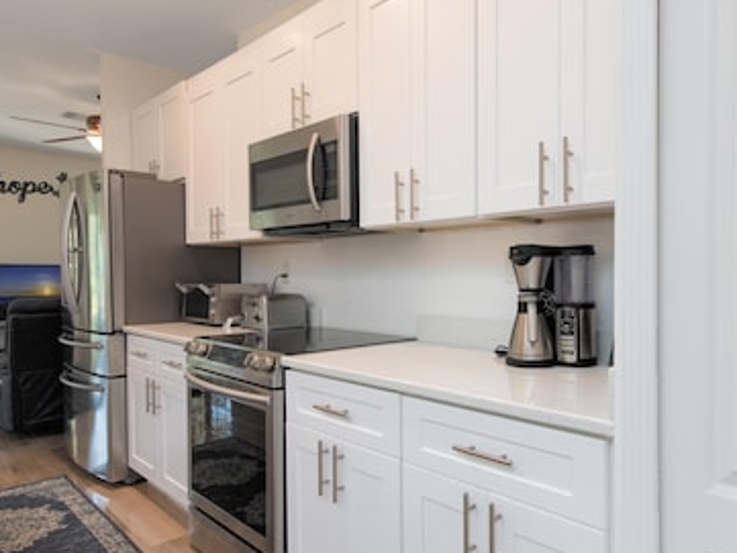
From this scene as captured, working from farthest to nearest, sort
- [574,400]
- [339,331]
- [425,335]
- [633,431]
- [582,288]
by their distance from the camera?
[339,331], [425,335], [582,288], [574,400], [633,431]

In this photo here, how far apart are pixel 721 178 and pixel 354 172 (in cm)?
159

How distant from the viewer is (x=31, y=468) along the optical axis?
3.89 metres

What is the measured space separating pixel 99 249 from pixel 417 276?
1977 millimetres

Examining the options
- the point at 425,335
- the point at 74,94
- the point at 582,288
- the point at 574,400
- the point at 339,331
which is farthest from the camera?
the point at 74,94

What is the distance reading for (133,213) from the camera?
3503 mm

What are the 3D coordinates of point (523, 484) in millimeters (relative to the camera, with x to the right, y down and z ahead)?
(351, 468, 1234)

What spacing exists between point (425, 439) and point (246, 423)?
0.94m

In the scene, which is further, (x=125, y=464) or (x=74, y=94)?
(x=74, y=94)

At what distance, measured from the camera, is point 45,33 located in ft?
12.9

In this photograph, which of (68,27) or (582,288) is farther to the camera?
(68,27)

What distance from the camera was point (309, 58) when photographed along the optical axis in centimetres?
256

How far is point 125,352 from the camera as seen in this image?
3.49 meters

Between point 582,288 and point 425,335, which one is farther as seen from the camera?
point 425,335

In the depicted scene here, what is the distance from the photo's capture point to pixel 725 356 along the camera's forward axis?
32.2 inches

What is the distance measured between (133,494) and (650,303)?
3208mm

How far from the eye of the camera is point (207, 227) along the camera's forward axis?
11.2 ft

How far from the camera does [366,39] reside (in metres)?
2.23

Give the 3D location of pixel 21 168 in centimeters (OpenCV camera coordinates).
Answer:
(-382, -121, 745)

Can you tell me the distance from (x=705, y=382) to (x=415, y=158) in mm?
1361

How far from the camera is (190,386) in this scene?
260 centimetres

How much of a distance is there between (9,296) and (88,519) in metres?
4.88

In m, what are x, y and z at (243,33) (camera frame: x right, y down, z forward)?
(-0.71, -1.48, 3.76)
